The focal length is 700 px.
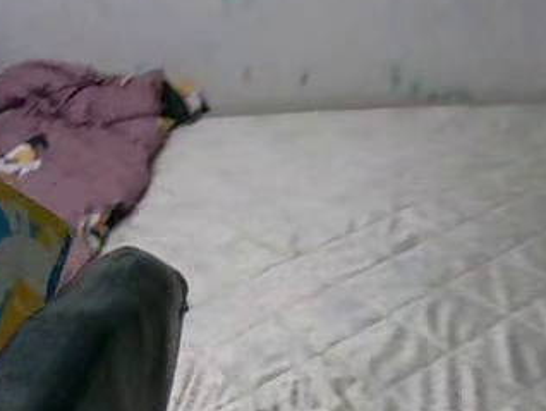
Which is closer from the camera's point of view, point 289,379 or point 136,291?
point 136,291

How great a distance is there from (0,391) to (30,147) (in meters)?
1.372

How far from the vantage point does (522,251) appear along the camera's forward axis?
0.906 meters

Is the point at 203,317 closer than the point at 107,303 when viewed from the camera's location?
No

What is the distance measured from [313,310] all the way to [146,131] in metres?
0.683

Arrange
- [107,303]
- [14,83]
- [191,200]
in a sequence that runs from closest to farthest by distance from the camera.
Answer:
[107,303] < [191,200] < [14,83]

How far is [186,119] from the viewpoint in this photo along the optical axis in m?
1.531

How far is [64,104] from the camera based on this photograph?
1.518 m

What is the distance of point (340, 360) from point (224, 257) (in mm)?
300

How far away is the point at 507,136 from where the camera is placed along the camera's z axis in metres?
1.265

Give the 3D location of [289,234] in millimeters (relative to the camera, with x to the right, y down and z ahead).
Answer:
(25, 44, 1037)

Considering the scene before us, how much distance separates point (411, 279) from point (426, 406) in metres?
0.235

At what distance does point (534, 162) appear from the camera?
45.31 inches

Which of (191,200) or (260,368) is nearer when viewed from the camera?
(260,368)

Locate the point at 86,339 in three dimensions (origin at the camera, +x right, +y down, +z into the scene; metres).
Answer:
(-0.019, 0.014, 0.073)

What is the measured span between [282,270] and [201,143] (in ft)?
1.774

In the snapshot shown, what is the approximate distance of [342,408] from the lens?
2.277ft

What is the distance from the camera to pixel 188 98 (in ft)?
5.063

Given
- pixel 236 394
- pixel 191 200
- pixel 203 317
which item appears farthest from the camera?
pixel 191 200

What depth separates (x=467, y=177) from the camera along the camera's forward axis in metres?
1.129

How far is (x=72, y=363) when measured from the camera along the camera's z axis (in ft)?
0.227

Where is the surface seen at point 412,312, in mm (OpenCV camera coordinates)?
(167, 128, 819)
